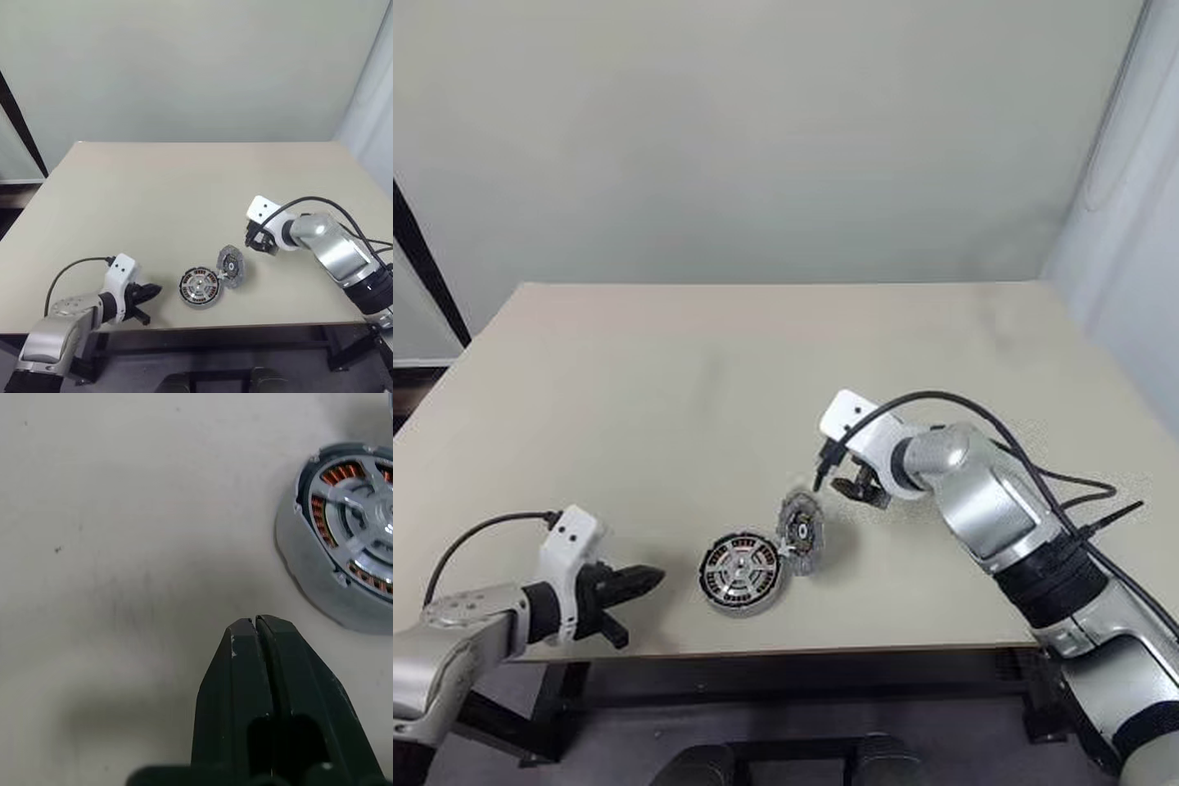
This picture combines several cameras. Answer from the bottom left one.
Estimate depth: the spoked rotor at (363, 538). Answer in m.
Roughly 0.127 metres.
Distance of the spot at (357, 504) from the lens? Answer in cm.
Somewhere near 13.4 centimetres.
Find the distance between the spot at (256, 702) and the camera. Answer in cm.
Somewhere near 6.2 centimetres.
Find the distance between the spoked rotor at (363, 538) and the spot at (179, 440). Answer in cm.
~10.0 centimetres
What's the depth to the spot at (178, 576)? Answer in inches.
Roughly 5.2 inches from the viewpoint.
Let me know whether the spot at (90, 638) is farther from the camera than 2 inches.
Yes
